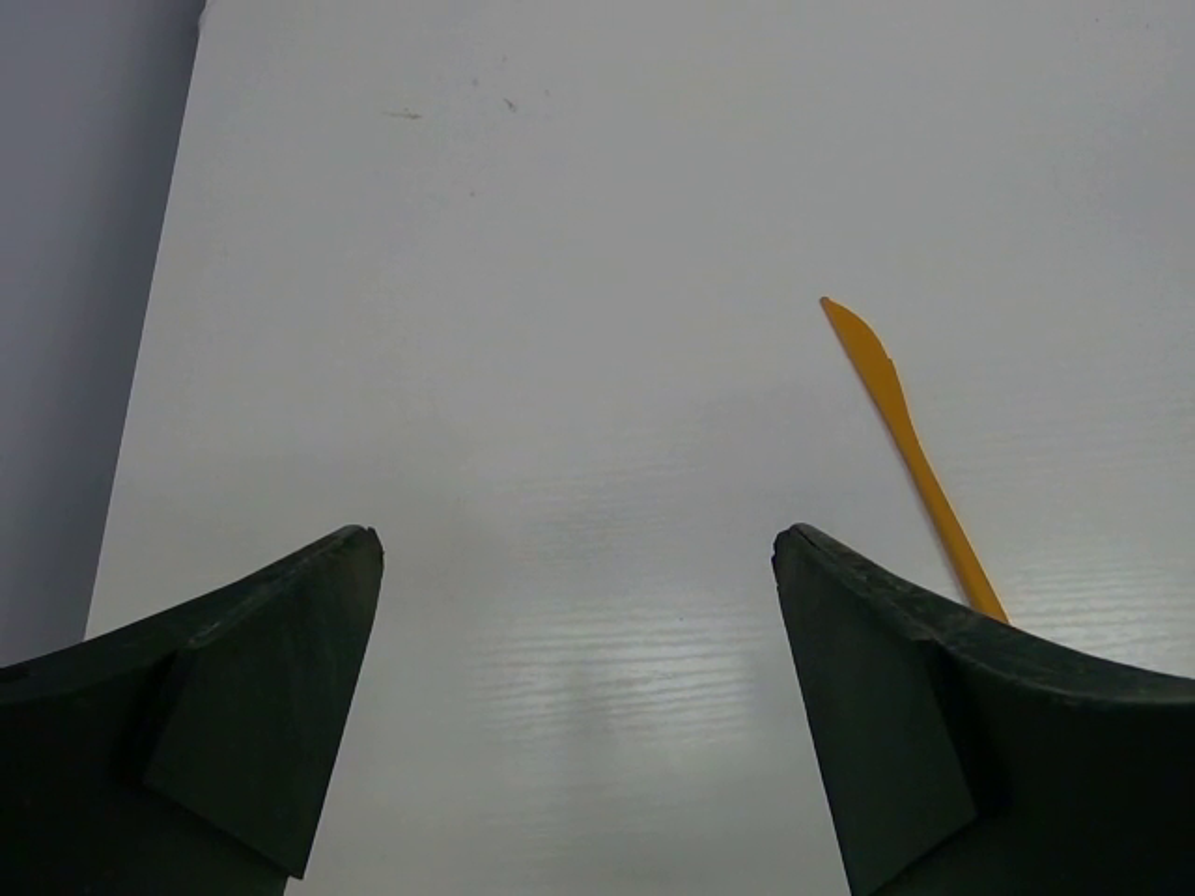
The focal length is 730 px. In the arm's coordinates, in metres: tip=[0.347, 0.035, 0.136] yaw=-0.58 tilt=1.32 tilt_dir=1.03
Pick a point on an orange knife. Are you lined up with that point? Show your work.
Orange knife: at (910, 443)
Where the gripper would land if lowered straight down: (640, 645)
Offset right in the image ≈ 0.103 m
Offset up in the image ≈ 0.069 m
Image right, in the arm's axes = (cos(yaw), sin(yaw)) = (cos(-0.58), sin(-0.58)) = (0.836, -0.548)
Image up, in the arm's axes = (-sin(yaw), cos(yaw)) = (0.548, 0.836)
Move = offset right × image right + offset up × image up = 0.103 × (0.836, -0.548) + 0.069 × (0.548, 0.836) = (0.124, 0.001) m
New position = tip + move = (0.347, 0.035) + (0.124, 0.001) = (0.471, 0.036) m
Length of the move = √(0.124² + 0.001²) = 0.124 m
Lined up (within 0.02 m)? 0.124 ≥ 0.02, so no
